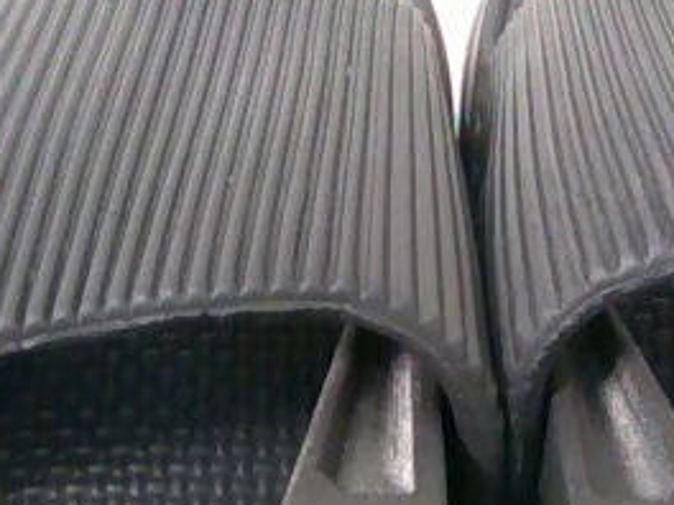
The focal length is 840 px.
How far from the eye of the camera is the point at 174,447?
9.7cm

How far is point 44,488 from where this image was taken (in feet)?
0.32

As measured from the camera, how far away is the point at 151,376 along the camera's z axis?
0.10 meters

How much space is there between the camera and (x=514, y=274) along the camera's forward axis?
0.08m

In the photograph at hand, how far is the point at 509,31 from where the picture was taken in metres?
0.11

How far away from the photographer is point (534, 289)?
0.242 ft

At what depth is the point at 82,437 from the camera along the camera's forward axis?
99 mm

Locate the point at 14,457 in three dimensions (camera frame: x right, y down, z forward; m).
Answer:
(-0.037, 0.024, 0.098)

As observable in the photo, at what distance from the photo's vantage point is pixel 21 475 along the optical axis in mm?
97

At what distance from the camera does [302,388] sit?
0.328 ft
